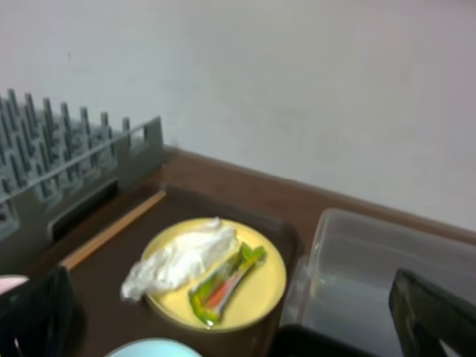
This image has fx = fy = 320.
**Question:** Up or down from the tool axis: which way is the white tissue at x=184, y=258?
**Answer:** down

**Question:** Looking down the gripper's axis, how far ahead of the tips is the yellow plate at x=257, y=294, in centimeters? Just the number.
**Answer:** 22.9

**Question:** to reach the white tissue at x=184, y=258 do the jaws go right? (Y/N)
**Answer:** N

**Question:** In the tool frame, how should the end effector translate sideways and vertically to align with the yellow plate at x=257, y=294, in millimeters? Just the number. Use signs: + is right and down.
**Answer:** [+36, +224]

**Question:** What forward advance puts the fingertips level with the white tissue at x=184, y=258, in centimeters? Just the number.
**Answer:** 27.3

